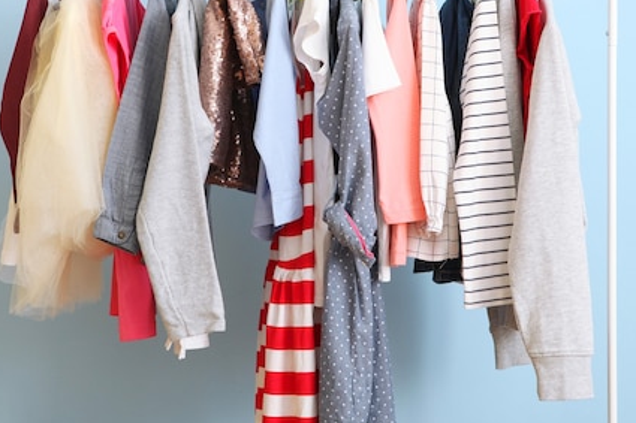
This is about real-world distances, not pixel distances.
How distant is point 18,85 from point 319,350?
0.75 m

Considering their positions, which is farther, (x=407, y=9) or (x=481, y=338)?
(x=481, y=338)

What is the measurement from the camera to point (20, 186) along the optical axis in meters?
1.78

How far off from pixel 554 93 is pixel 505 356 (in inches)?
21.1

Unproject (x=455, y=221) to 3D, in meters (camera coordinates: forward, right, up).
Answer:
(1.88, 0.25, -0.02)

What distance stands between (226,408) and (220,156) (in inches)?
35.0

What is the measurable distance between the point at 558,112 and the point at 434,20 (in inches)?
11.3

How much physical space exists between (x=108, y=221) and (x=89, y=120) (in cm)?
19

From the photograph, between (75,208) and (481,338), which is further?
(481,338)

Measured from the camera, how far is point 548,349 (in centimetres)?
179

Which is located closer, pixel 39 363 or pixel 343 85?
pixel 343 85

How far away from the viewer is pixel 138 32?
1.93m

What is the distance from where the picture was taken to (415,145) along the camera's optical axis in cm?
185

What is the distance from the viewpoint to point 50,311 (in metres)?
1.85

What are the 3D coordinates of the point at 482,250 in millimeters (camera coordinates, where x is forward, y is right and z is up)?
(1844, 298, -70)

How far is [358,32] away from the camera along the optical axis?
1.82m

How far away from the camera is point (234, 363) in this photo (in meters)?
2.54

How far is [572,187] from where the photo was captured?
1801 millimetres

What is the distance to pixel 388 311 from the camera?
255 cm

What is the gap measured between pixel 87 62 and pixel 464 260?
770 mm

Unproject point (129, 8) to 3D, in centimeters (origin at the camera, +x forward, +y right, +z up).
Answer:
(190, -36, 39)
